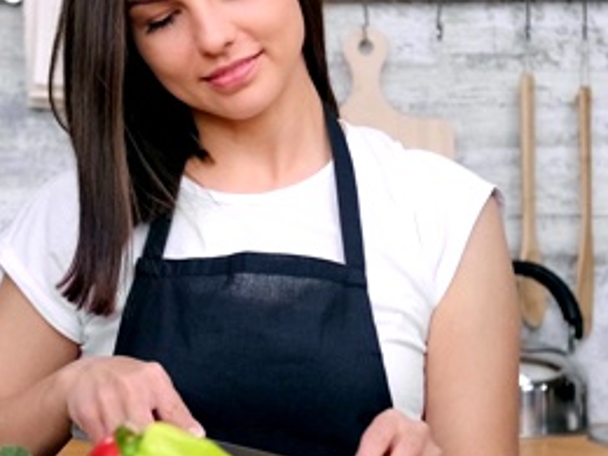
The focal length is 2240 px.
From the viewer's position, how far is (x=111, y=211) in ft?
7.71

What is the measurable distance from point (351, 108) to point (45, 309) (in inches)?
43.2

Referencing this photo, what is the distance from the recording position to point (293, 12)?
2254mm

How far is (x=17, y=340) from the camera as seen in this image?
2.46 meters

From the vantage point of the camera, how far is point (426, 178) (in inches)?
96.1

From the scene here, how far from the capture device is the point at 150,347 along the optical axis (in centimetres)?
237

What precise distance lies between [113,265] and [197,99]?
0.21 metres

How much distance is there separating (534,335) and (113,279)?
1.25 meters

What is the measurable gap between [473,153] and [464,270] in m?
1.15

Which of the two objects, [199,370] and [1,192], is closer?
[199,370]

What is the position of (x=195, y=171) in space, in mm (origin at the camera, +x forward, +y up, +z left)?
(2456, 62, 119)

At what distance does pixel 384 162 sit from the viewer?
8.08 ft

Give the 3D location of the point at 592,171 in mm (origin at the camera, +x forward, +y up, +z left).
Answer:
(3523, 88, -450)

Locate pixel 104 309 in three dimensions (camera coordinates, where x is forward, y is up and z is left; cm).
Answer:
(240, -9, 21)

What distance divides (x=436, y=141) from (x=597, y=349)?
16.7 inches

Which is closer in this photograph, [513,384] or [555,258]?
[513,384]

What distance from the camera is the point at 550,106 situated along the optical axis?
3.53 metres

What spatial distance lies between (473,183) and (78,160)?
1.41 feet

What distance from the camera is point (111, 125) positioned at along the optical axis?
2329 mm

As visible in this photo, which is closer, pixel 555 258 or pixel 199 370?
pixel 199 370

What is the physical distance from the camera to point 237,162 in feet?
8.02
